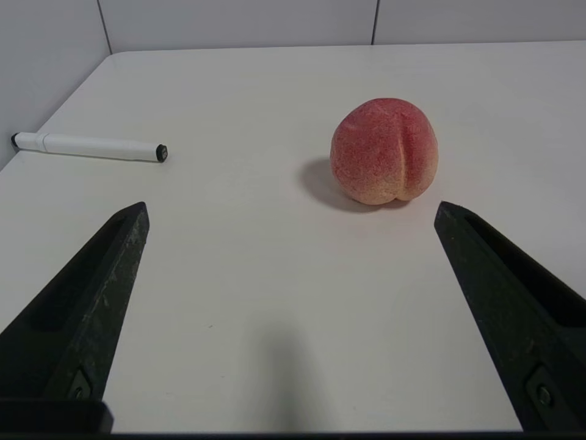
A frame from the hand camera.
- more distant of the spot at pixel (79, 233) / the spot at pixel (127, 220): spot at pixel (79, 233)
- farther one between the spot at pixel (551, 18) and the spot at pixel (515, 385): spot at pixel (551, 18)
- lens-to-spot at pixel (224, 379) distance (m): 0.238
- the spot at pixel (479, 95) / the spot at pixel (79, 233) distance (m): 0.471
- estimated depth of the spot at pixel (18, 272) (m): 0.294
